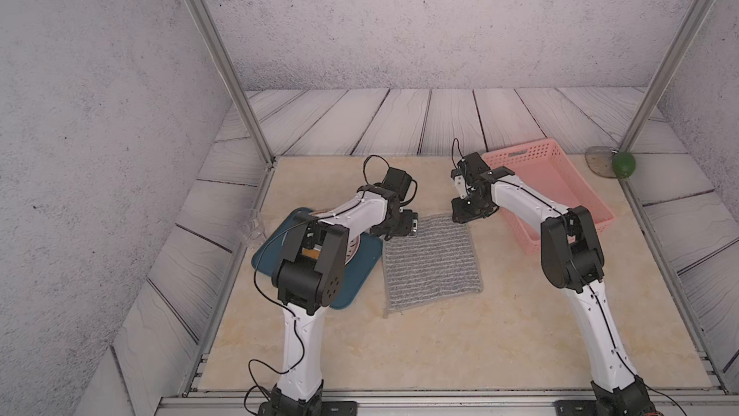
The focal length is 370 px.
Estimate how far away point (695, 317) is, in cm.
93.4
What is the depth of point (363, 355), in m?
0.838
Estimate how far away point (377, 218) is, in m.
0.729
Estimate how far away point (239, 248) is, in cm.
106.9
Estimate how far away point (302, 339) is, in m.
0.591
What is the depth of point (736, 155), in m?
0.809
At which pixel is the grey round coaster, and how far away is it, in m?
(601, 159), 1.229 m
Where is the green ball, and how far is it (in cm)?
(624, 164), 116.4 cm
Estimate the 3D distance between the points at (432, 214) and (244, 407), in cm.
63.0
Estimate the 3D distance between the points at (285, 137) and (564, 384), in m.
1.040
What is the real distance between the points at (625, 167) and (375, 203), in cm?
84.2
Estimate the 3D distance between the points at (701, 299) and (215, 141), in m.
1.301
